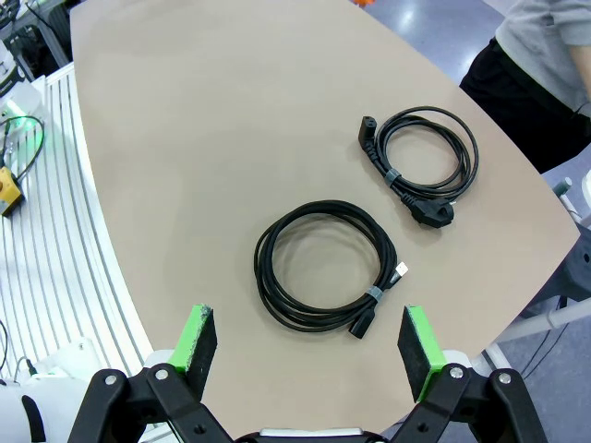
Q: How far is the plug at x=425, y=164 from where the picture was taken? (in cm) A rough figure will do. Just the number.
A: 43
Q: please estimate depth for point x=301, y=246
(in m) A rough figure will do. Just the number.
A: 0.38
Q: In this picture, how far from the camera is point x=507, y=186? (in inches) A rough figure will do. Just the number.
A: 17
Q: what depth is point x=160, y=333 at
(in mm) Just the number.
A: 336
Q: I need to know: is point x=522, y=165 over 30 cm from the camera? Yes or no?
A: yes
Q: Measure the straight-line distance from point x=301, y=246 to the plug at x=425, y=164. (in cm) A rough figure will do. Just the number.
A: 21
